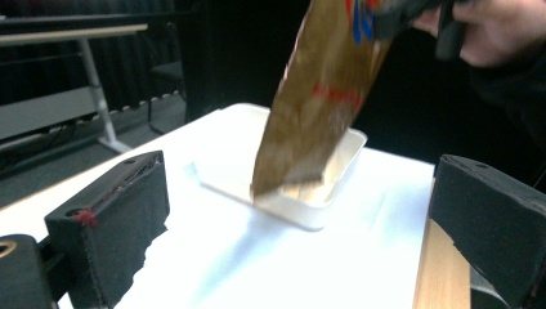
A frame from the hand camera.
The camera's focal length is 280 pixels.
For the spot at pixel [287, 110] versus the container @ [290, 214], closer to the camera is the spot at pixel [287, 110].
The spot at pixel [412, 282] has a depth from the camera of 301 millimetres.
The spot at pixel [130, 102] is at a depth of 2343 millimetres.
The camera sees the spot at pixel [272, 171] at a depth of 208 millimetres.
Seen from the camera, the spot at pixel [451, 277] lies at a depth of 318 millimetres.
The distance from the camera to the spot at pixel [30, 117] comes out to 1429 millimetres.
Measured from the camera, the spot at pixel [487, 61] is 282 millimetres away.
